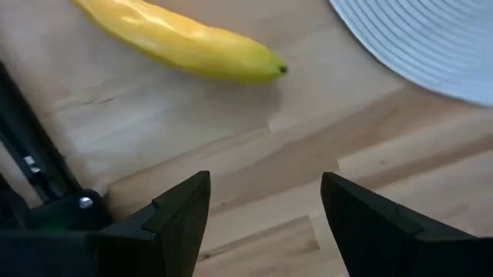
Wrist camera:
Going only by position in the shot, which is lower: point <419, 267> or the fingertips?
Point <419, 267>.
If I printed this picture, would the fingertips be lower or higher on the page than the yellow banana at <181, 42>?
Lower.
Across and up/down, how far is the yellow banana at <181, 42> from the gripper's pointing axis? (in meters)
Left by 0.054 meters and up by 0.060 meters.
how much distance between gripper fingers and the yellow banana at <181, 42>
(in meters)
Roughly 0.111 meters.
